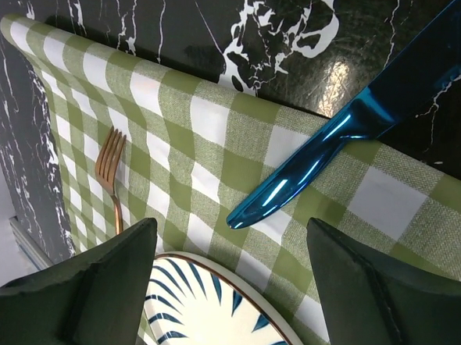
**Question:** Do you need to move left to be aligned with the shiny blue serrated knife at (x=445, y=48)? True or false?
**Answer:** False.

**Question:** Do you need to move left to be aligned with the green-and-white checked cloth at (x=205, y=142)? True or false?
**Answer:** True.

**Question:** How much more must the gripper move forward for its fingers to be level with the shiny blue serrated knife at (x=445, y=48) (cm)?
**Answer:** Approximately 2.1 cm.

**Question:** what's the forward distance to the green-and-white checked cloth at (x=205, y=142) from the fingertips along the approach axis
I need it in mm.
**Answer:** Approximately 57 mm.

